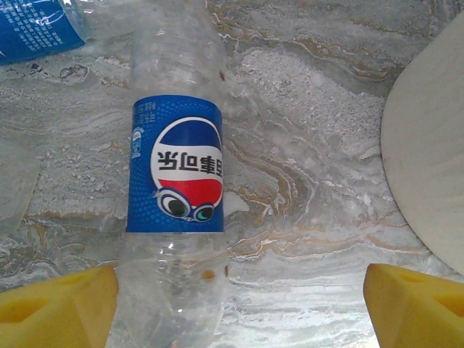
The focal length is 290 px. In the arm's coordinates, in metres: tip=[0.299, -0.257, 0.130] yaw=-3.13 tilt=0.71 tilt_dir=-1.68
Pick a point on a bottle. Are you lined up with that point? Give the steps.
Bottle: pixel (158, 293)
Spot straight below the gripper: (222, 264)
Error right in the picture ≈ -0.043 m
Error up in the picture ≈ -0.021 m
Picture right, in the arm's axes = (cos(yaw), sin(yaw)) = (cos(-3.13), sin(-3.13)) = (-1.000, -0.012)
Picture up, in the arm's axes = (-sin(yaw), cos(yaw)) = (0.012, -1.000)
Move = error right × picture right + error up × picture up = -0.043 × (-1.000, -0.012) + (-0.021) × (0.012, -1.000) = (0.043, 0.022) m
Target = tip + move = (0.299, -0.257) + (0.043, 0.022) = (0.342, -0.235) m
Distance to move = √(0.043² + 0.022²) = 0.048 m
Lined up (within 0.02 m)? 0.048 ≥ 0.02, so no
